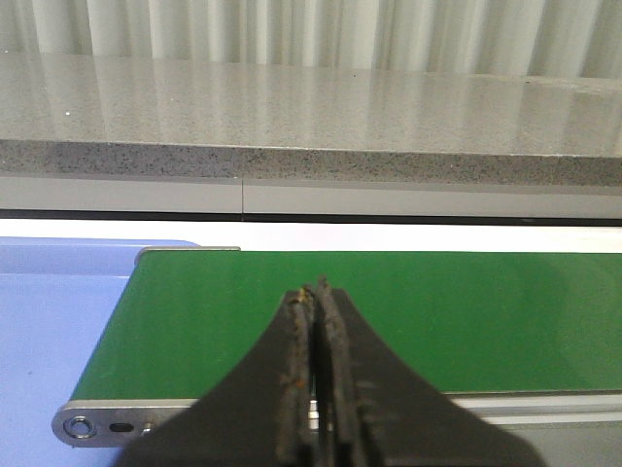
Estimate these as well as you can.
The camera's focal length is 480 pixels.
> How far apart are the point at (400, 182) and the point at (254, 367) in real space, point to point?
497 mm
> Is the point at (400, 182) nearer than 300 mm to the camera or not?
No
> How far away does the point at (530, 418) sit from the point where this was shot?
264 mm
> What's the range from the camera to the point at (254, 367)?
82 mm
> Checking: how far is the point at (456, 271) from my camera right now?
364 mm
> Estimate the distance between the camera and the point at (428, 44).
1103 mm
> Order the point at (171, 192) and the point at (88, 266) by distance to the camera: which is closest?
The point at (88, 266)
